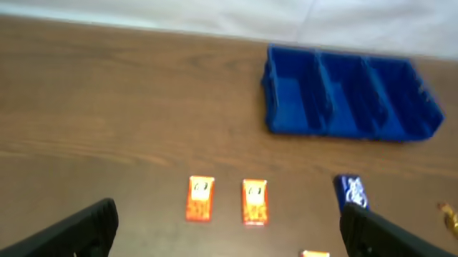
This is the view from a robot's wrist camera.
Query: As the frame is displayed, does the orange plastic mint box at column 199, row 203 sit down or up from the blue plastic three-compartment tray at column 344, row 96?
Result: Down.
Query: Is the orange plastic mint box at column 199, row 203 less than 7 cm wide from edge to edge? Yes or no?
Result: Yes.
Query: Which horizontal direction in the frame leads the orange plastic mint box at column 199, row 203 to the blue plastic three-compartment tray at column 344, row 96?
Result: Right.
